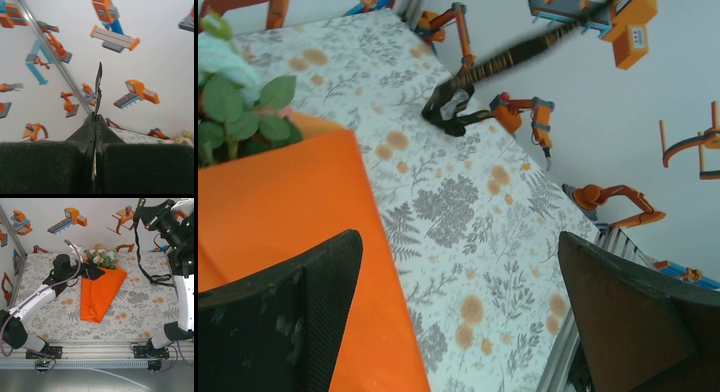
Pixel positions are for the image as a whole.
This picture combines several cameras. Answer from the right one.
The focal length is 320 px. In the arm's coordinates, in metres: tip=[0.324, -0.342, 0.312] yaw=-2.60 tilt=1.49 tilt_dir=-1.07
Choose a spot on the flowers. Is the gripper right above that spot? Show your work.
Flowers: pixel (231, 98)
Spot straight below the gripper: (337, 341)
Offset right in the picture ~ -0.181 m
Offset up in the picture ~ 0.216 m
Picture right, in the arm's axes = (cos(yaw), sin(yaw)) = (cos(-2.60), sin(-2.60)) = (-0.857, -0.516)
Picture up, in the arm's axes = (-sin(yaw), cos(yaw)) = (0.516, -0.857)
Move = offset right * picture right + offset up * picture up = -0.181 * (-0.857, -0.516) + 0.216 * (0.516, -0.857) = (0.267, -0.092) m
Goal = tip + move = (0.324, -0.342) + (0.267, -0.092) = (0.591, -0.434) m
Length of the move = sqrt(0.267**2 + (-0.092)**2) = 0.282 m
Lined up (within 0.02 m)? 0.282 >= 0.02, so no
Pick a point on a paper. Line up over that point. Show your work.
Paper: pixel (288, 204)
Spot straight below the gripper: (337, 341)
Offset right in the picture ~ -0.093 m
Offset up in the picture ~ 0.125 m
Picture right, in the arm's axes = (cos(yaw), sin(yaw)) = (cos(-2.60), sin(-2.60)) = (-0.857, -0.516)
Picture up, in the arm's axes = (-sin(yaw), cos(yaw)) = (0.516, -0.857)
Move = offset right * picture right + offset up * picture up = -0.093 * (-0.857, -0.516) + 0.125 * (0.516, -0.857) = (0.144, -0.059) m
Goal = tip + move = (0.324, -0.342) + (0.144, -0.059) = (0.468, -0.401) m
Length of the move = sqrt(0.144**2 + (-0.059)**2) = 0.156 m
Lined up already (within 0.02 m)? 0.156 >= 0.02, so no
